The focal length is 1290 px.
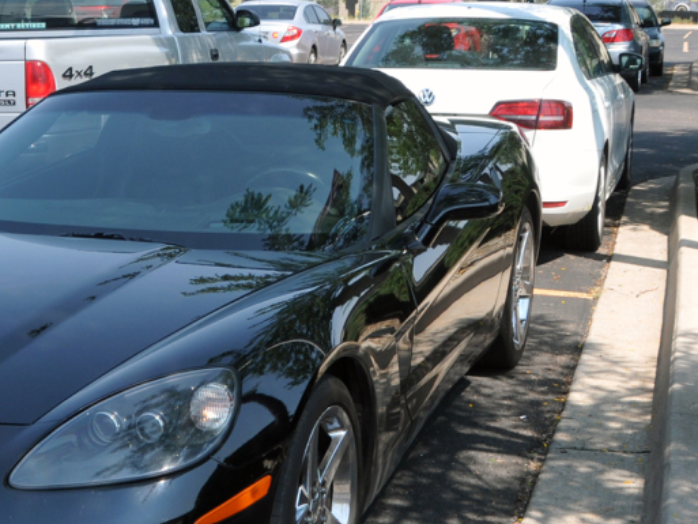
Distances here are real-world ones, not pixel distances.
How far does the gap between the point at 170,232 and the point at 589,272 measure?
4.94 m

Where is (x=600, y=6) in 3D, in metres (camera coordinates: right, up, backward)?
(4.55, 4.70, -24.81)

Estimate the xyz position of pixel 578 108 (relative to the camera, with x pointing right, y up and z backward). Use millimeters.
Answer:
(1421, 967, -8468)

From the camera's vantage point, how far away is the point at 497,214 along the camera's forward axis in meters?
5.55

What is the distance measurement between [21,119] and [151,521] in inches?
102

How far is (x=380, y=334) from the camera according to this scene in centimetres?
400

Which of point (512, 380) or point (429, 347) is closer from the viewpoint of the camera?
point (429, 347)

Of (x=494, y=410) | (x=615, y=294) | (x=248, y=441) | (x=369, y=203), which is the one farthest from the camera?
(x=615, y=294)

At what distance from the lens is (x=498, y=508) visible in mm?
4729

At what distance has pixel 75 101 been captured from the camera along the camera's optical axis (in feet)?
16.2

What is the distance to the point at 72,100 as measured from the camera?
16.3 ft

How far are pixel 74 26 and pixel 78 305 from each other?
7.41 m

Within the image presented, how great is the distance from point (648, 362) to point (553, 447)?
142 cm

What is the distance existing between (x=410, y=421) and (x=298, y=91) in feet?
4.25

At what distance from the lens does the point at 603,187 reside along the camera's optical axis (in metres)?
9.10

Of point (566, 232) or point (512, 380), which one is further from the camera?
point (566, 232)

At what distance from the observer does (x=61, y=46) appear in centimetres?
867

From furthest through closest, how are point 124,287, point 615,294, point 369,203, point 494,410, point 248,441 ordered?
1. point 615,294
2. point 494,410
3. point 369,203
4. point 124,287
5. point 248,441

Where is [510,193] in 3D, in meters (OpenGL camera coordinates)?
(0.74, 0.32, -6.25)

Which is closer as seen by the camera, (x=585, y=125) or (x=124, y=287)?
(x=124, y=287)

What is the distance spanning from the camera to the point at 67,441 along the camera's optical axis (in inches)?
118

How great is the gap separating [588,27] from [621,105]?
718mm

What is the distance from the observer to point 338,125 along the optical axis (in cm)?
468
